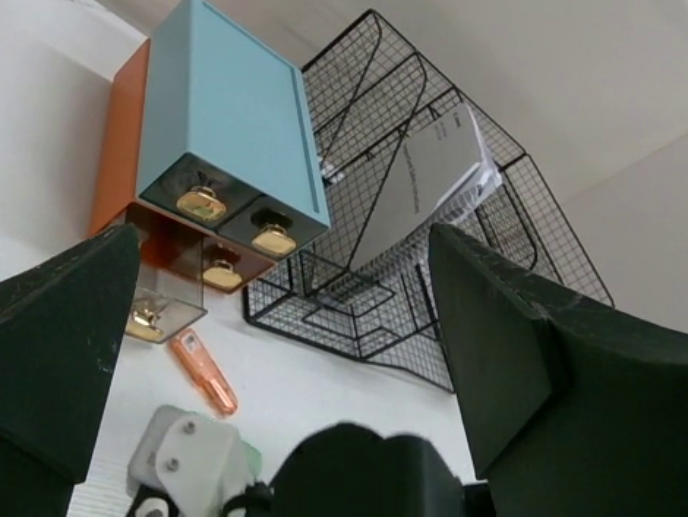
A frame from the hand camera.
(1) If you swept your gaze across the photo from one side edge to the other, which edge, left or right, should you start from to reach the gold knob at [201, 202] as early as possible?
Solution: Left
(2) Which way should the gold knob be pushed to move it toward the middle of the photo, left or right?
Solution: Right
